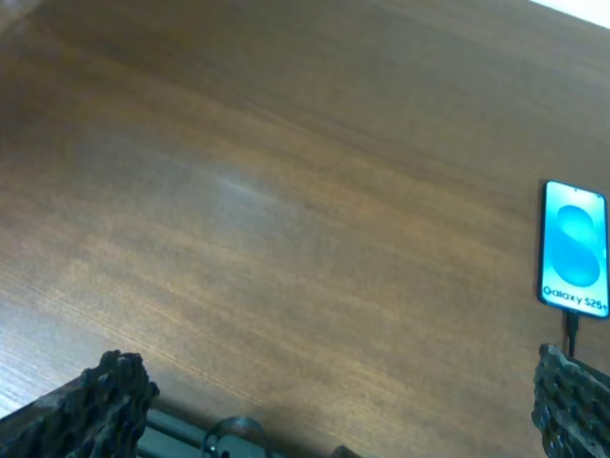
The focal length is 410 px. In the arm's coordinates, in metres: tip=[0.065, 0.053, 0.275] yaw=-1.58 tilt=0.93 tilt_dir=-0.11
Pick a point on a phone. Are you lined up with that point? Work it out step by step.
Phone: pixel (575, 266)
Going straight down, the gripper lands at: (296, 420)
Error right in the image ≈ 0.292 m
Error up in the image ≈ 0.155 m
Image right, in the arm's axes = (cos(yaw), sin(yaw)) = (cos(-1.58), sin(-1.58)) = (-0.009, -1.000)
Image up, in the arm's axes = (-sin(yaw), cos(yaw)) = (1.000, -0.009)
Move = error right * image right + error up * image up = 0.292 * (-0.009, -1.000) + 0.155 * (1.000, -0.009) = (0.152, -0.293) m
Target = tip + move = (0.065, 0.053) + (0.152, -0.293) = (0.217, -0.240) m
Length of the move = sqrt(0.152^2 + (-0.293)^2) = 0.330 m
Lined up (within 0.02 m)? 0.330 >= 0.02, so no
